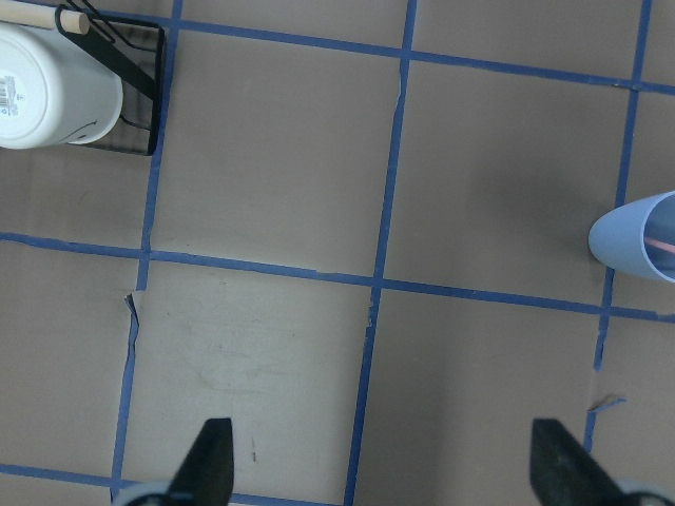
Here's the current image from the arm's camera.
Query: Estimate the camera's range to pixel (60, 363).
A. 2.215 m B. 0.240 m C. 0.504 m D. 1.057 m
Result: C.
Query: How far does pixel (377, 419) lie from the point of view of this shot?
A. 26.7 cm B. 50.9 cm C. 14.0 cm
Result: B.
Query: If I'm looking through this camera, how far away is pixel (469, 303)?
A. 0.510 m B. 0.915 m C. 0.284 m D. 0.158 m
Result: A.
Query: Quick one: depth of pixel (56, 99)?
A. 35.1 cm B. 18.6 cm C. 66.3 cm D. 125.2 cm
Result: A.
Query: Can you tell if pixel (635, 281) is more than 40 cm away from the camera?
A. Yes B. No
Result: A.
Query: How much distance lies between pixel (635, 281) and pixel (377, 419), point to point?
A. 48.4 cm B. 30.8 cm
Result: B.
